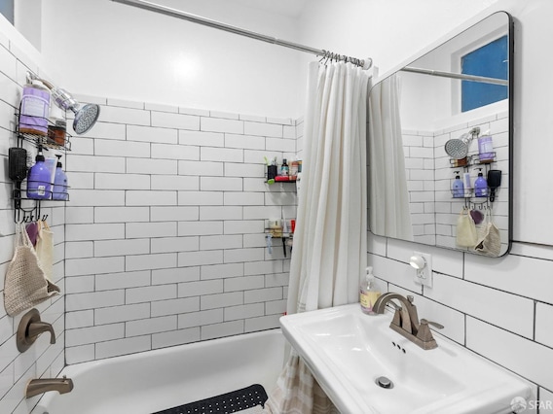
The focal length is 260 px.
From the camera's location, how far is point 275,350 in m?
1.97

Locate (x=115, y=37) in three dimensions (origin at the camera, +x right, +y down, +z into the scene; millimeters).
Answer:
(-1051, -1105, 1646)

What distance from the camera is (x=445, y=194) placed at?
982 mm

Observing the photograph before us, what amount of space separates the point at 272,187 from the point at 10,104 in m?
1.46

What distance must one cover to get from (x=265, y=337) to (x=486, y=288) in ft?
5.02

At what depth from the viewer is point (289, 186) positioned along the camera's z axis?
2.05 m

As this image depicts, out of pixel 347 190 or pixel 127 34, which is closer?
pixel 347 190

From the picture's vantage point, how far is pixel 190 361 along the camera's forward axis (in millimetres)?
1755

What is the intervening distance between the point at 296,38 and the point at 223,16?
0.60 m

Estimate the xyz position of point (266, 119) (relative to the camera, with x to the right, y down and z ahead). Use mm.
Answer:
(-84, -672, 1985)

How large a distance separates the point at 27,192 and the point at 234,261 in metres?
1.22

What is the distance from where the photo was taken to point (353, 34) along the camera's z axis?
4.93ft

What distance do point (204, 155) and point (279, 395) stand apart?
1469mm

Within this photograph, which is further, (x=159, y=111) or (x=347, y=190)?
(x=159, y=111)

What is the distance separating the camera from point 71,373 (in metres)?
1.46

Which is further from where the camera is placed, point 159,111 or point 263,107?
point 263,107

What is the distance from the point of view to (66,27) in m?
1.54

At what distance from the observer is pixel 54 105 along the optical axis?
117cm

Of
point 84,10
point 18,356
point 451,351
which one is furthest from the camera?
point 84,10

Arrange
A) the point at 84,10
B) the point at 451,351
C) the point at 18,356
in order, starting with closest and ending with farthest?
1. the point at 451,351
2. the point at 18,356
3. the point at 84,10

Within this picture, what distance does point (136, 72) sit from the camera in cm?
168

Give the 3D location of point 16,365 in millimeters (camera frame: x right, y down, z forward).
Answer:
(-1102, 672, 1050)

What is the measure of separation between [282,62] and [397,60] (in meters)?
1.13
